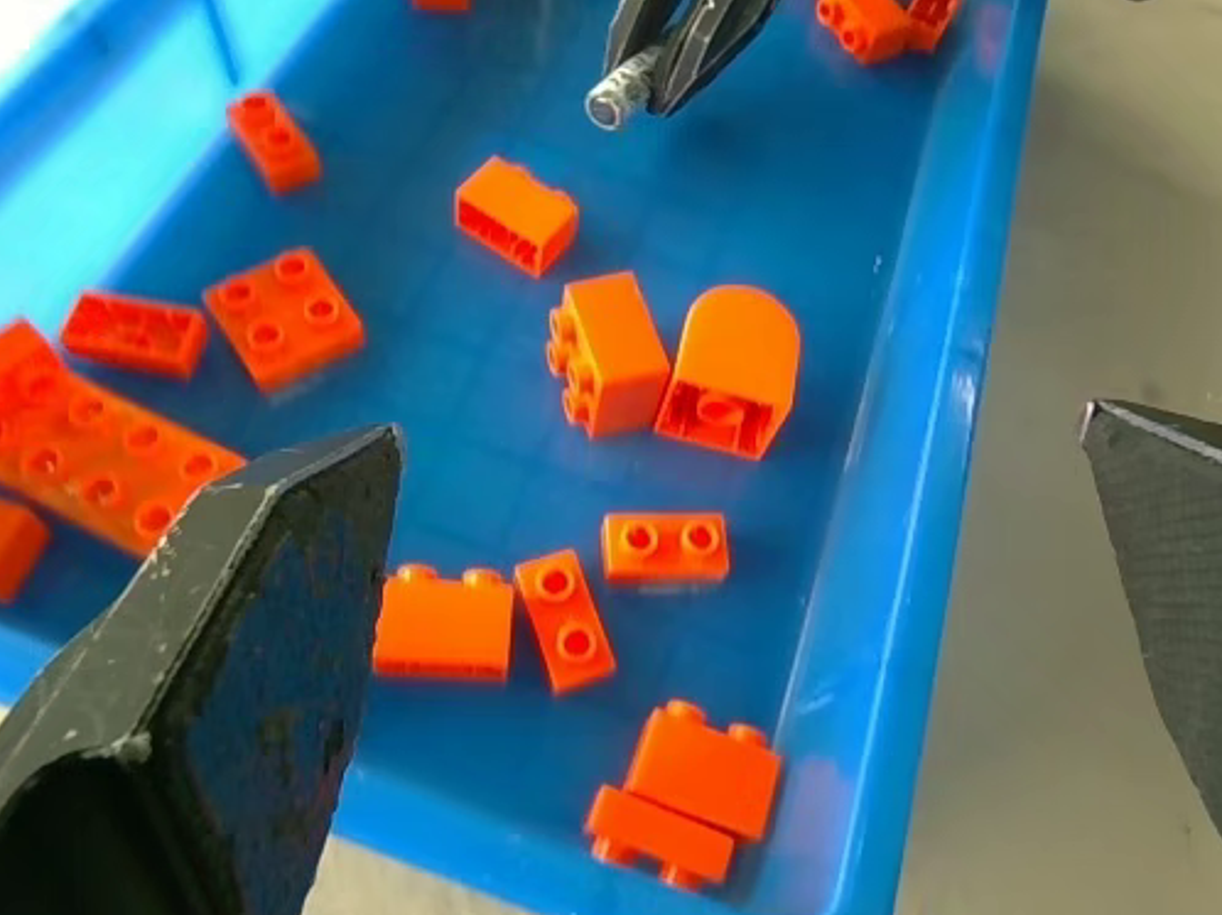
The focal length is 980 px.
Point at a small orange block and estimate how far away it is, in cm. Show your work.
Pixel: (577, 658)
Edge pixels: (543, 557), (586, 682)
Span in the image = √((586 − 543)² + (682 − 557)²) = 132 px
Physical span ≈ 2.9 cm
Depth = focal length × physical span ÷ span in the image = 980 × 2.9 ÷ 132 = 21.5 cm
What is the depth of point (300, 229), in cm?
26.7
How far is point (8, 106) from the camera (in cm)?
20.6
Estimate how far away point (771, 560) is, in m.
0.241
